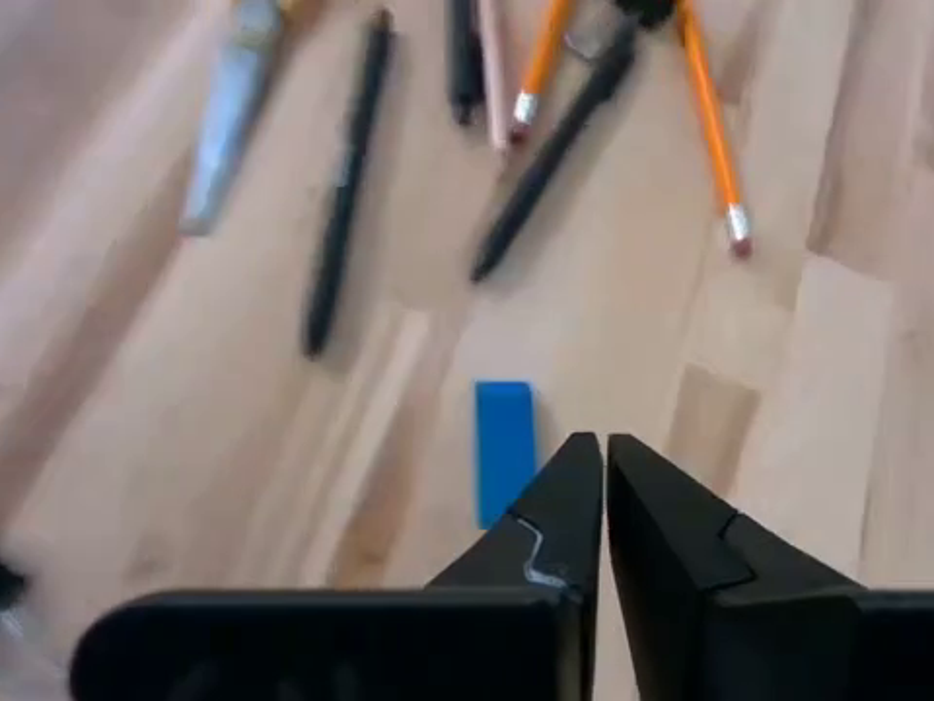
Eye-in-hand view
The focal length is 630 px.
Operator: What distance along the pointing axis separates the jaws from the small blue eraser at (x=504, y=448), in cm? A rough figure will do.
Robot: 10 cm
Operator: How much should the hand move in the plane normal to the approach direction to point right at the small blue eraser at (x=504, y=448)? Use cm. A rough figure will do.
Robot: 3 cm to the left; 5 cm down
